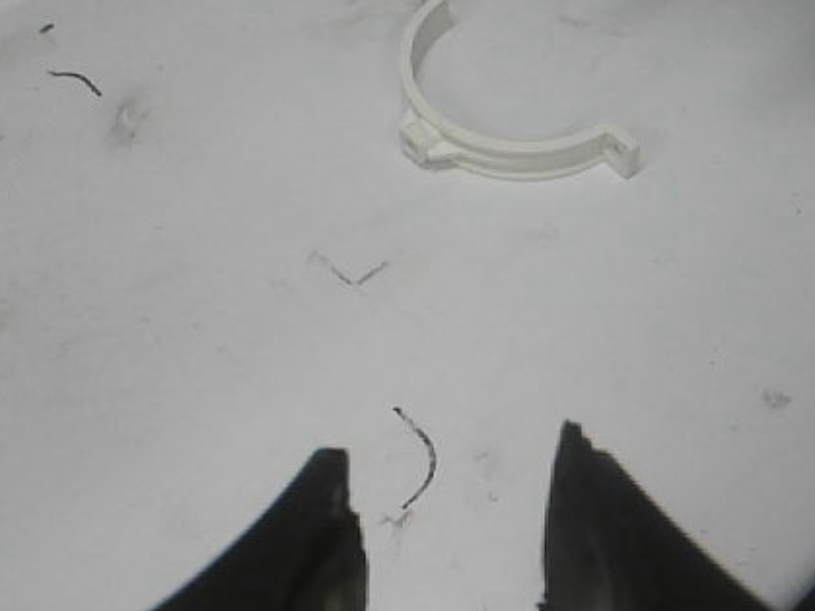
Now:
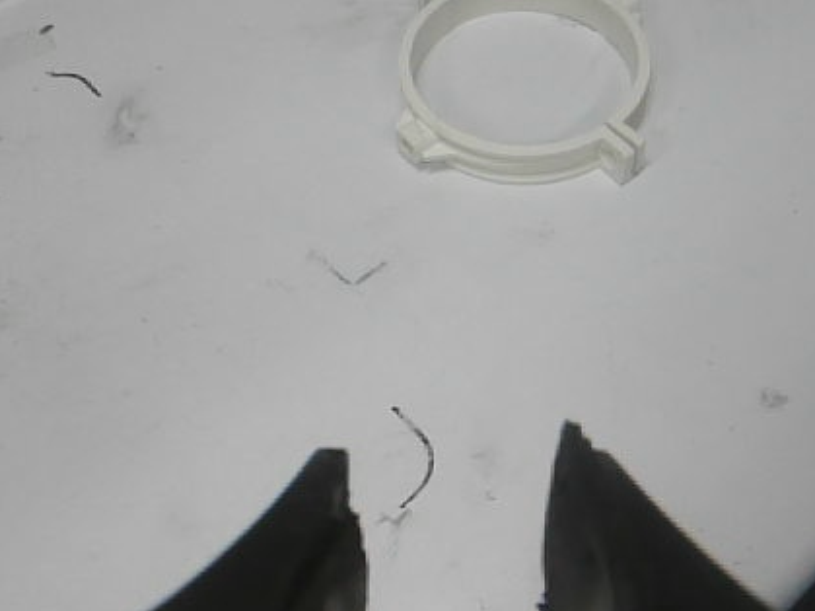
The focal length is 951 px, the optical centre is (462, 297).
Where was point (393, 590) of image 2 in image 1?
[395, 591]
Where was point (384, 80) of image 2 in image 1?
[385, 80]
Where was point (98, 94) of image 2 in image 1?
[98, 93]
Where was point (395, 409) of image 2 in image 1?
[397, 410]
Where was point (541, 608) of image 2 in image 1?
[541, 608]
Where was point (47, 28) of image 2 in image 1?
[48, 27]
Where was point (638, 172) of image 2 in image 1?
[640, 171]
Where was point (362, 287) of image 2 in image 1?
[364, 287]
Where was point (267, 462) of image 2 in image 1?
[268, 462]
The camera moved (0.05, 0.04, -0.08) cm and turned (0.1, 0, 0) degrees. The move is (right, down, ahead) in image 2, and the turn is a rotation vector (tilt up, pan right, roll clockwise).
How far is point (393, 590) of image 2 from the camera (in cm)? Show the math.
In image 1: (395, 591)
Lens distortion: small
Corrected for the turn = (395, 591) rotated by (-0.1, 0, 0) degrees = (395, 593)
Disparity in y = 593 - 590 = 3 px, too small to triangulate
Estimated depth: about 34.2 cm
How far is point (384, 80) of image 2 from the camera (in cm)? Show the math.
In image 1: (385, 80)
Lens distortion: small
Corrected for the turn = (385, 80) rotated by (-0.1, 0, 0) degrees = (385, 82)
Disparity in y = 82 - 80 = 2 px, too small to triangulate
Estimated depth: about 47.5 cm
